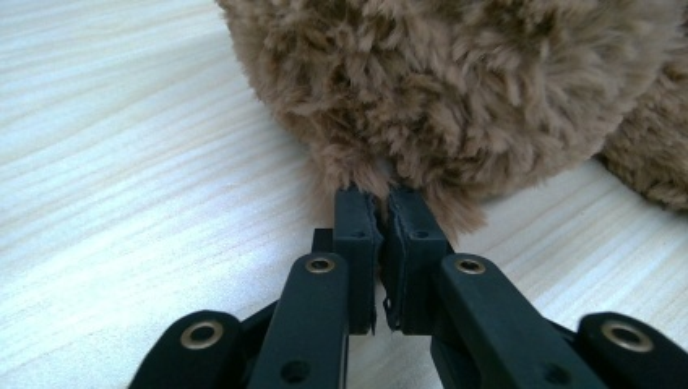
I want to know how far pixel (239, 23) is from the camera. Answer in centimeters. 8.4 cm
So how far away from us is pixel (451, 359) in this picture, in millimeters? 67 mm
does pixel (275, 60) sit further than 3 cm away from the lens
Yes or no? yes
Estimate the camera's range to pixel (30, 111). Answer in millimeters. 146 mm
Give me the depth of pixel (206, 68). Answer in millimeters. 168 mm
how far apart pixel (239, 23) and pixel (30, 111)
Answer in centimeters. 12.3 cm
